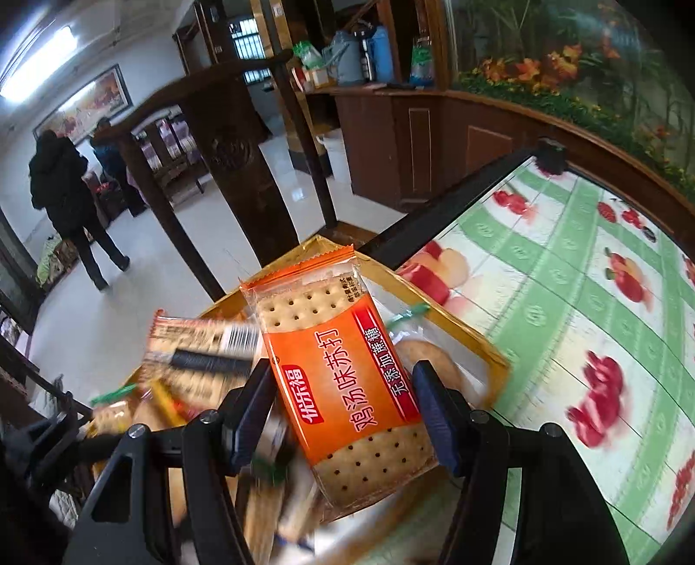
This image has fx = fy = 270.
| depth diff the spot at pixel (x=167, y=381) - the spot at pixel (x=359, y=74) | -96.8 cm. |
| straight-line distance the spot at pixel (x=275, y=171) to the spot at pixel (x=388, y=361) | 249.8 cm. |
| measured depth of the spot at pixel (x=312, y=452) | 9.0 cm. |
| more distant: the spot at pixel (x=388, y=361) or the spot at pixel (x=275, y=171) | The spot at pixel (x=275, y=171). |
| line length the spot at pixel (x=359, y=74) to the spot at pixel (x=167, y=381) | 158.9 cm. |
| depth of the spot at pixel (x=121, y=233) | 231.4 cm. |
